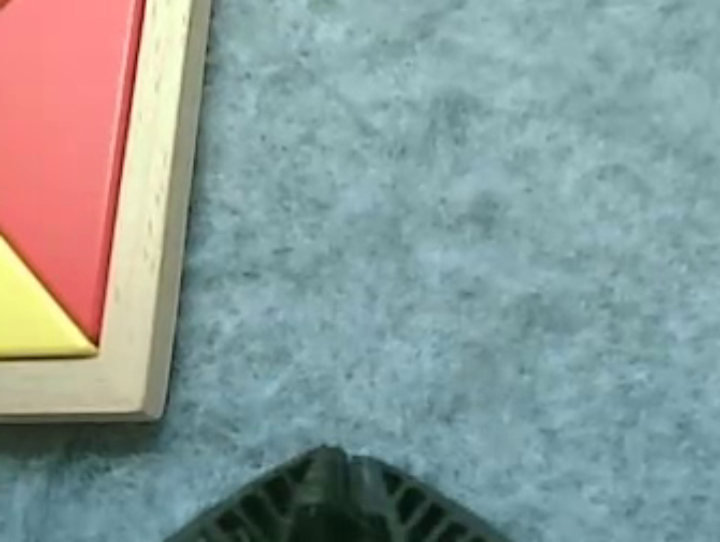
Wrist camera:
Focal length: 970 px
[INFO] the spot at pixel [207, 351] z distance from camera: 17 centimeters
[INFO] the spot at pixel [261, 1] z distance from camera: 19 centimeters
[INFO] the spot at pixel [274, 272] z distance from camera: 17 centimeters
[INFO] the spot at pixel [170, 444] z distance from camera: 17 centimeters
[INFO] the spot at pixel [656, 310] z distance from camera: 15 centimeters
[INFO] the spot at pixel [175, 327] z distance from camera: 17 centimeters
